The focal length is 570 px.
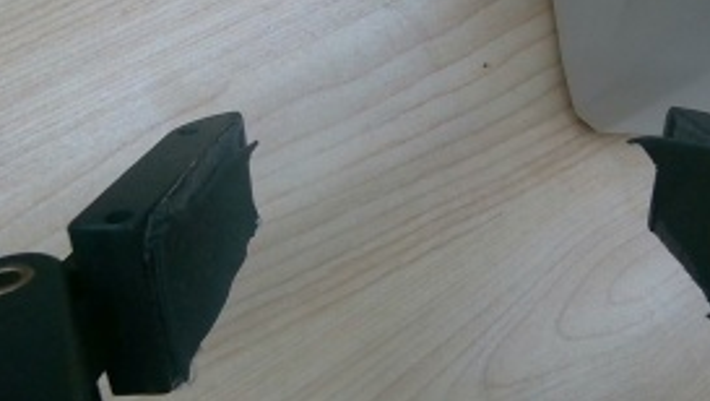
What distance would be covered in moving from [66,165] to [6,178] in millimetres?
19

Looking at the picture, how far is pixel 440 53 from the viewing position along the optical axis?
20.8 centimetres

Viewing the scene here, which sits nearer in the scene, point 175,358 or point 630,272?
point 175,358

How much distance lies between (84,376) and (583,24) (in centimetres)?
17.0

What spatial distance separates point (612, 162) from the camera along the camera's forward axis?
202 mm

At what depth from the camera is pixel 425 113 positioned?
0.671 ft

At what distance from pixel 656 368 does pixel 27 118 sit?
23.6 centimetres

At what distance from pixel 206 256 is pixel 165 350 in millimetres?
15

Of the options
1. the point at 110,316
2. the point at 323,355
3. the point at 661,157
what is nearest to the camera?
the point at 110,316

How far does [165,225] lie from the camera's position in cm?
7.7

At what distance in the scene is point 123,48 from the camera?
0.21 meters

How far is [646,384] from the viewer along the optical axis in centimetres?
19.2

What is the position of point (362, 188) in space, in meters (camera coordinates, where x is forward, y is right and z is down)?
(0.201, 0.003, -0.004)

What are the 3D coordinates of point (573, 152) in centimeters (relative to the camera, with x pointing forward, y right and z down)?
(20.3, 8.2, -1.8)

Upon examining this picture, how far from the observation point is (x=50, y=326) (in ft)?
0.22

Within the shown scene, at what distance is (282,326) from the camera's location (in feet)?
0.64

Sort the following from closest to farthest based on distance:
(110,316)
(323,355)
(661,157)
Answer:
1. (110,316)
2. (661,157)
3. (323,355)

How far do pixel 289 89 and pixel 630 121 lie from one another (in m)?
0.12

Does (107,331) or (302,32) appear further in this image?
(302,32)

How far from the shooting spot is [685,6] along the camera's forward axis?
0.12 m

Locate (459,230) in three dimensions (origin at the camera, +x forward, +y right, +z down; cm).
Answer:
(19.9, 3.7, 1.0)
